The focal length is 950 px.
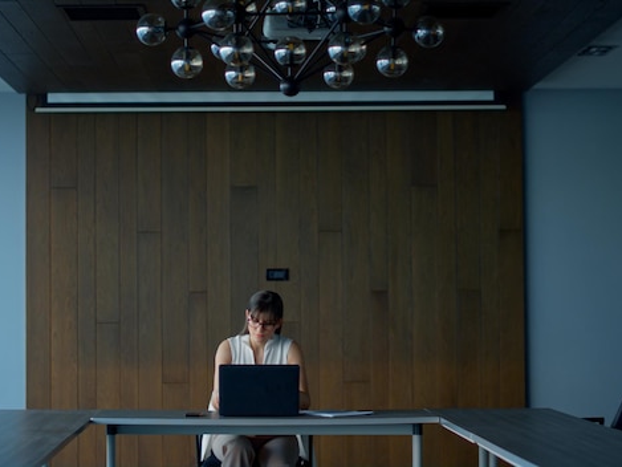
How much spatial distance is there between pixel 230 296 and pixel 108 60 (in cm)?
224

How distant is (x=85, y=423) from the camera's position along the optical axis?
4865 millimetres

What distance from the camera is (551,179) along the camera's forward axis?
27.2ft

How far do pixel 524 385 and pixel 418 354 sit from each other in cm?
94

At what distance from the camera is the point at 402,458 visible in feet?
26.1

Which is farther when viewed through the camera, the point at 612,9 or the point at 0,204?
the point at 0,204

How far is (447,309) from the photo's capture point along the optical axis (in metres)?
8.06

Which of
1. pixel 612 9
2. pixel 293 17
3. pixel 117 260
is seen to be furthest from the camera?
pixel 117 260

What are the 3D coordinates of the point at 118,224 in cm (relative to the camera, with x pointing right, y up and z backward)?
(-163, 7, -798)

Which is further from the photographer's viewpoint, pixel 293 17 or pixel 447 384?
pixel 447 384

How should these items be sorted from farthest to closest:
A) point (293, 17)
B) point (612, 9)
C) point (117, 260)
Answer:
1. point (117, 260)
2. point (612, 9)
3. point (293, 17)

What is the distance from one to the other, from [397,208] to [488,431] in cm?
375

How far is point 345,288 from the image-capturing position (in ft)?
26.3

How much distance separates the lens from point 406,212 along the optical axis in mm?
8095

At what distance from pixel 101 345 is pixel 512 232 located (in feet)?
11.9

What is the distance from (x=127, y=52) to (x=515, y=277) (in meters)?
3.74

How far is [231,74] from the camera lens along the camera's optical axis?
4.90 m

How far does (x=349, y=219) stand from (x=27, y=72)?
2.88 meters

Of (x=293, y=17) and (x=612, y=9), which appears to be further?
(x=612, y=9)

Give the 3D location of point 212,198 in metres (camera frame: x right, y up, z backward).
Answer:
(-0.83, 0.30, -8.02)

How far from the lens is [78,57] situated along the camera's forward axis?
6.86 meters

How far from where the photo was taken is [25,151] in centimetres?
803

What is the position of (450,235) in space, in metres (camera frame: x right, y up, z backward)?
(1.18, -0.02, -8.11)
